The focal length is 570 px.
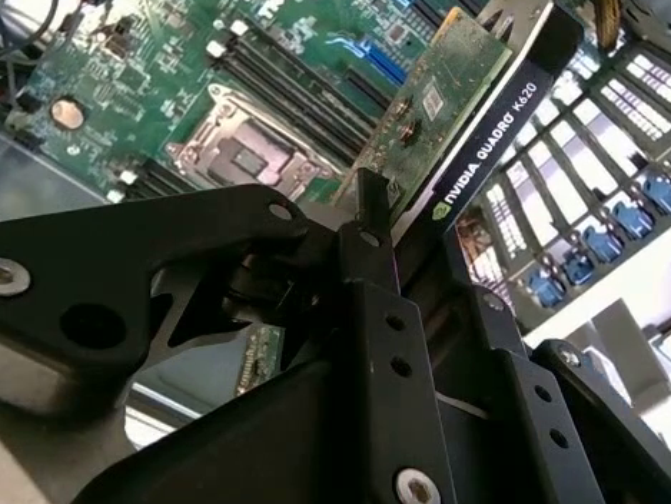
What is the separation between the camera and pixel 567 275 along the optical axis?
0.306m

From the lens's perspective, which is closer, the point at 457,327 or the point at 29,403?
the point at 29,403

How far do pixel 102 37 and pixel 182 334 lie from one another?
319 millimetres

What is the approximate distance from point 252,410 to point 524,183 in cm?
33.2

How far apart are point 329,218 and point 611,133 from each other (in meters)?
0.265

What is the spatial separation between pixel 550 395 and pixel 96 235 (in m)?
0.074

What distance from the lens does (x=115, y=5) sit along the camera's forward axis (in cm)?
35.3

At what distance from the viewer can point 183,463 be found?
66 millimetres

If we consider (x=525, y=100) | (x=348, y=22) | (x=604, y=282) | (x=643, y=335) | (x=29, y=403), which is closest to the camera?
(x=29, y=403)

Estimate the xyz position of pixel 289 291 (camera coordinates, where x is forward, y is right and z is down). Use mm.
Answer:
(114, -9, 8)

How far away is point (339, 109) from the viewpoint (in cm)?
38.3

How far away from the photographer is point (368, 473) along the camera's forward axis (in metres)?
0.066

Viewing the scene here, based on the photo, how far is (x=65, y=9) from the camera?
36.0 cm

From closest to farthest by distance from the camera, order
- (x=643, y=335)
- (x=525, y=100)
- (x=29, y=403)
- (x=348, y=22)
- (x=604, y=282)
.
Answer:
(x=29, y=403) < (x=525, y=100) < (x=604, y=282) < (x=348, y=22) < (x=643, y=335)

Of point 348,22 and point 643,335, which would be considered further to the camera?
point 643,335

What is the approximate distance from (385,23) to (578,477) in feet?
1.071

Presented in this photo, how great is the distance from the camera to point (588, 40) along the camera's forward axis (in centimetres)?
34.6

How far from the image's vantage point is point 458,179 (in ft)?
0.421

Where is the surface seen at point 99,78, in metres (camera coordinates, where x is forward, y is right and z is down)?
(0.379, -0.155, -0.115)

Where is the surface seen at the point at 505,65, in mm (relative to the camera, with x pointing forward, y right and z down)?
(116, 36, -40)

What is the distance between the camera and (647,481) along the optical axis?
0.086 meters

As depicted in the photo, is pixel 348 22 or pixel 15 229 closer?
pixel 15 229

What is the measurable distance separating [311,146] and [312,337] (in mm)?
304
